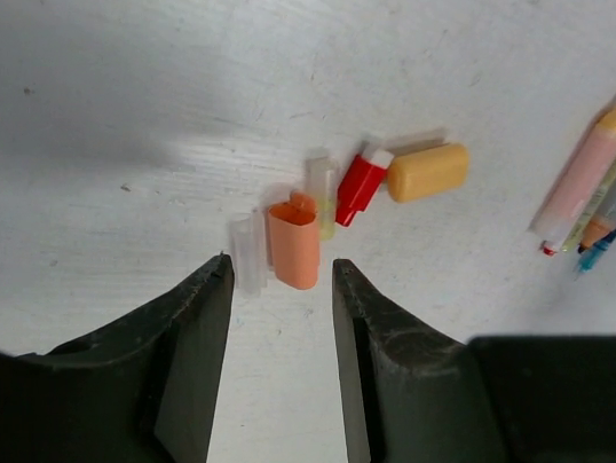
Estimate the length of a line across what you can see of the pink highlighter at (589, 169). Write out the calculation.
Real size: about 2.0 cm
Edges: (574, 160), (602, 177)
Size in pixels = sqrt((602 - 574)^2 + (177 - 160)^2) = 33 px
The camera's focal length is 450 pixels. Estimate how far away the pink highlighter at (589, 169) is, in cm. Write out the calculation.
Depth = focal length * real size / size in pixels = 450 * 2.0 / 33 = 27.3 cm
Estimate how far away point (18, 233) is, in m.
0.170
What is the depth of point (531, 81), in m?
0.235
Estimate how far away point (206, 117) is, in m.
0.177
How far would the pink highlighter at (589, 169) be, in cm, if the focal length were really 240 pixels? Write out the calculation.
Depth = focal length * real size / size in pixels = 240 * 2.0 / 33 = 14.5 cm
